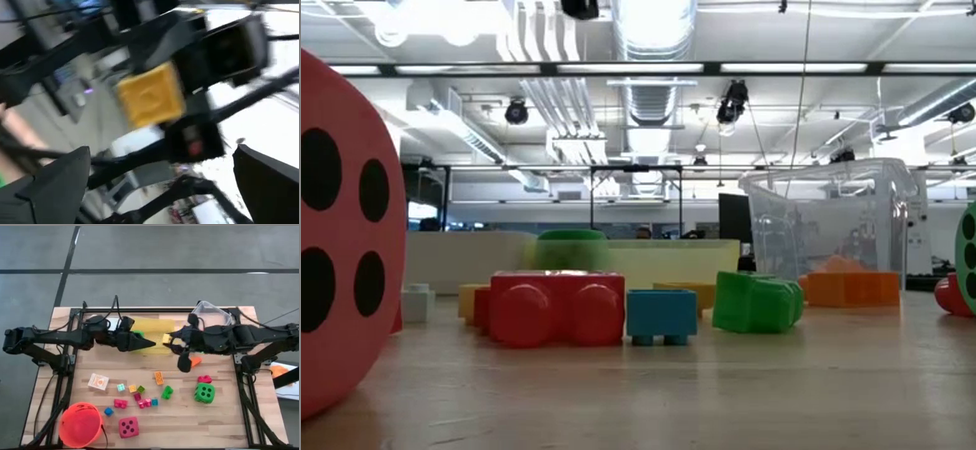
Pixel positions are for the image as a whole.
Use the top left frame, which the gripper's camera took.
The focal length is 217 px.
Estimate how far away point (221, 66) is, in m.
0.203
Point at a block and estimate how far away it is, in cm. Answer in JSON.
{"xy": [150, 94], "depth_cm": 12.7}
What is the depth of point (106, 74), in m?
5.412
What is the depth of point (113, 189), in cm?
193.3
